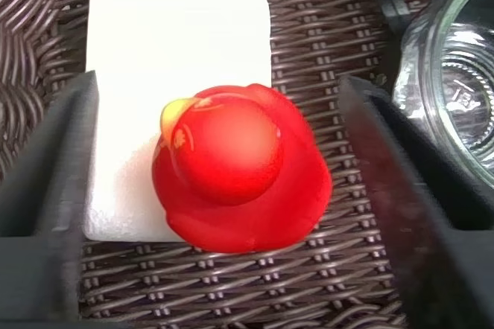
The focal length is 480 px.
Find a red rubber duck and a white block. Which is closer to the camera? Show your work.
Red rubber duck: at (239, 167), depth ~ 10.7 cm
White block: at (179, 29), depth ~ 15.6 cm
Compare the depths: 10.7 < 15.6
Closer to the camera: red rubber duck
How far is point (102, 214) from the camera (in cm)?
14.4
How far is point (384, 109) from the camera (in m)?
0.118
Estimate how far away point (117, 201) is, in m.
0.144
